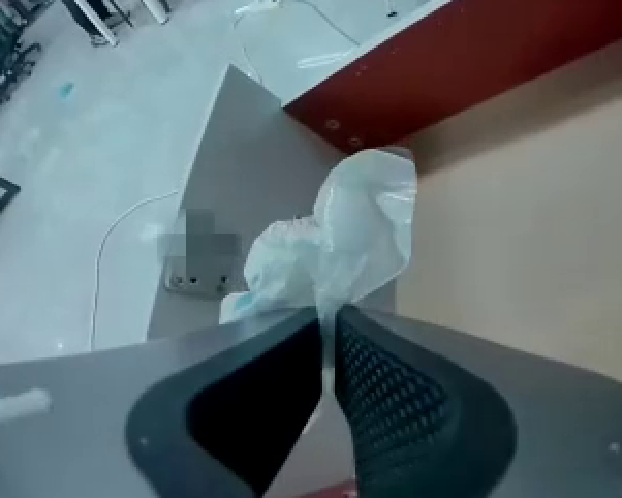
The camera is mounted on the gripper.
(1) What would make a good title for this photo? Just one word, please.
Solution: Grasped
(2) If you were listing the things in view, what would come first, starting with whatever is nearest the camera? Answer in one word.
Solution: Gripper
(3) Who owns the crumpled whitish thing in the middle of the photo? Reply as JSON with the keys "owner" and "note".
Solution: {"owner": null, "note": "The photo doesn't show who owns it, so I can't tell."}
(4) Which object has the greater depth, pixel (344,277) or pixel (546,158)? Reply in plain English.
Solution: Pixel (546,158).
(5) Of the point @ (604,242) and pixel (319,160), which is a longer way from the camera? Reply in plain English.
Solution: My answer is pixel (319,160).
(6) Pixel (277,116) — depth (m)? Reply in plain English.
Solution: 0.232 m, roughly.
